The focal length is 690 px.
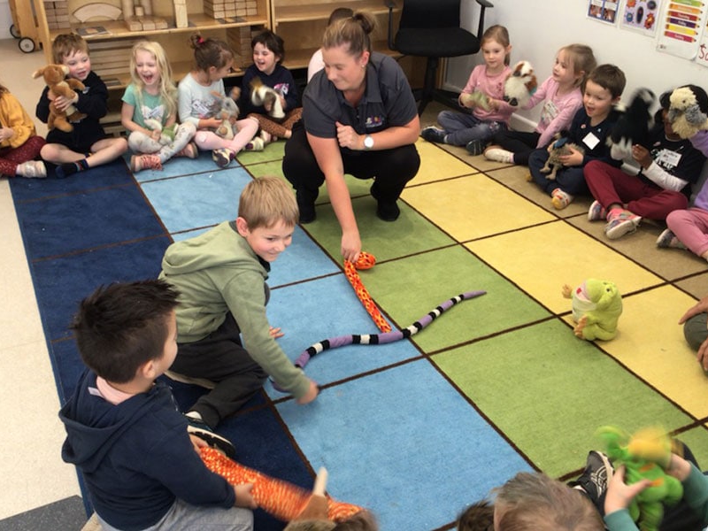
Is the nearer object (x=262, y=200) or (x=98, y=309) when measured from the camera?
(x=98, y=309)

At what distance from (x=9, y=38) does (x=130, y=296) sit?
5.97 meters

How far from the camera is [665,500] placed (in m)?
1.32

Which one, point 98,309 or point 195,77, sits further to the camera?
point 195,77

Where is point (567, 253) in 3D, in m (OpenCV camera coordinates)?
(0.92, -0.05, 3.02)

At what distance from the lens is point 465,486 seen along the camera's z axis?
187cm

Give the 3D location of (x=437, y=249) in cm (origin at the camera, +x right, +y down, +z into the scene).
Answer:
(37, -7, 304)

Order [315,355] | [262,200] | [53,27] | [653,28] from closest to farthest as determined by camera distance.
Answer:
[262,200]
[315,355]
[653,28]
[53,27]

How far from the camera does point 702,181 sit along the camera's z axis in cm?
334

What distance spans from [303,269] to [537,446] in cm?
125

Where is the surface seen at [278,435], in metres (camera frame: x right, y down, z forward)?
(-0.22, 0.50, 2.03)

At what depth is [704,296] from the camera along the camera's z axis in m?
2.71

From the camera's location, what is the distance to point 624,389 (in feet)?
7.31

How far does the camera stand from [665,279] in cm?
285

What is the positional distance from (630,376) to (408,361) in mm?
725

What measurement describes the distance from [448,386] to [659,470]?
965mm

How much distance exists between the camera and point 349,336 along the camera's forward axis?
2.40m

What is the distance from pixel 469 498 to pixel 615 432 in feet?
2.07

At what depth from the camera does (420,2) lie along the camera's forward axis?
4498 millimetres

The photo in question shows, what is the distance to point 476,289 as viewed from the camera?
2735 mm

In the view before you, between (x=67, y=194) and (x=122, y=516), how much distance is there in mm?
2455

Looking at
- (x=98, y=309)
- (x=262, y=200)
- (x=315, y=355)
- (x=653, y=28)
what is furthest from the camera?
(x=653, y=28)

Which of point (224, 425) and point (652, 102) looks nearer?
point (224, 425)
